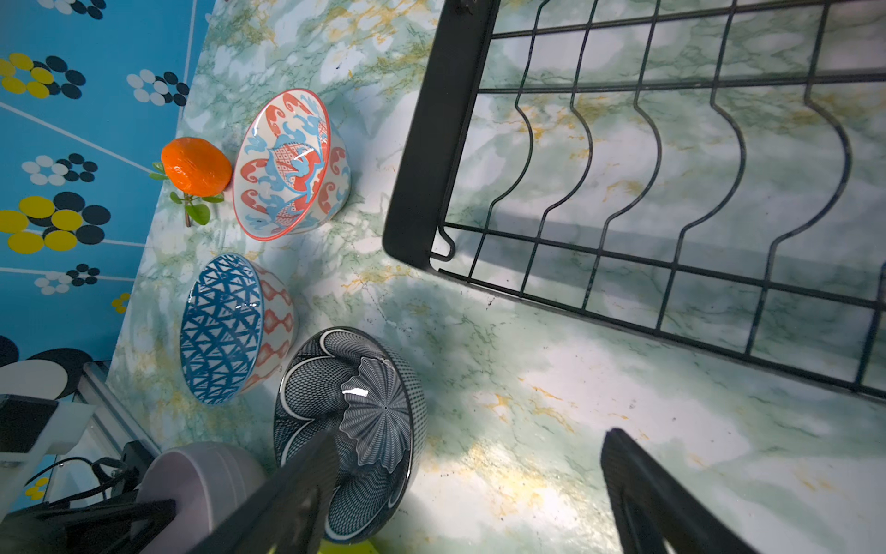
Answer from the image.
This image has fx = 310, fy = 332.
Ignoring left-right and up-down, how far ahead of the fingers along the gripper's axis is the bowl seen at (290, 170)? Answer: Around 254 mm forward.
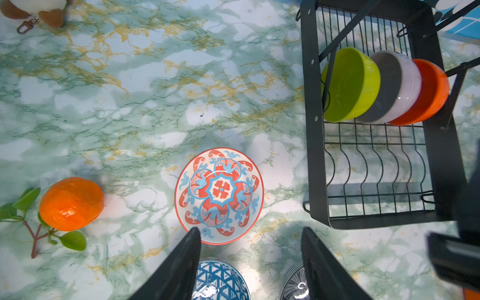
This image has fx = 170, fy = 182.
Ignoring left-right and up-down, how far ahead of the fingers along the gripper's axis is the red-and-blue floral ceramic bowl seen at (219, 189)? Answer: Around 154 mm forward.
